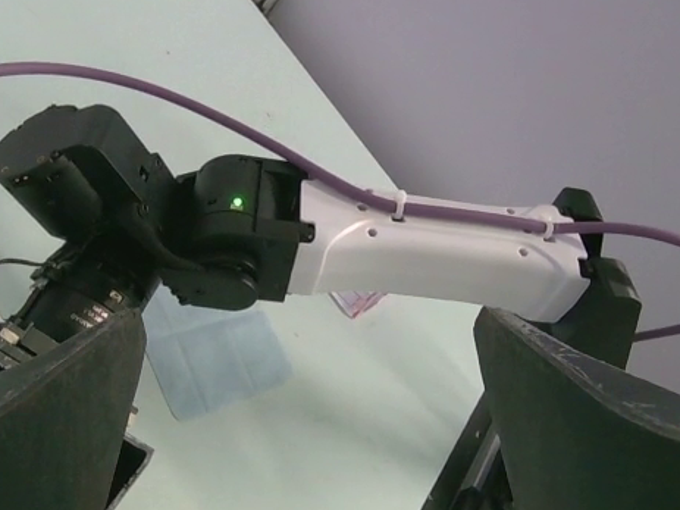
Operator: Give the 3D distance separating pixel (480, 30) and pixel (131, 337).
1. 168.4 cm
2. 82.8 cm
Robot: 2
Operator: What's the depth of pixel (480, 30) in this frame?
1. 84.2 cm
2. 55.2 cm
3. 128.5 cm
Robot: 1
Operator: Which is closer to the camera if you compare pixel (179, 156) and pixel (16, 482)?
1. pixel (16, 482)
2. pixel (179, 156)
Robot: 1
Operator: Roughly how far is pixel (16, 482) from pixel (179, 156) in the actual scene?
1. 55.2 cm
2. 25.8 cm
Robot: 1
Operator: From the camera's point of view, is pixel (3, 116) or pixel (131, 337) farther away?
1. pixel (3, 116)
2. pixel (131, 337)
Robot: 1
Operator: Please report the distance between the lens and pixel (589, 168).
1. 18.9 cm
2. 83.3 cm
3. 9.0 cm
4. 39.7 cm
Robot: 2
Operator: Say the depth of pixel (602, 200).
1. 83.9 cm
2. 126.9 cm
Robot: 1
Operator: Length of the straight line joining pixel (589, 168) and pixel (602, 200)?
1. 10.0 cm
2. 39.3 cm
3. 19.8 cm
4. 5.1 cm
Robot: 4
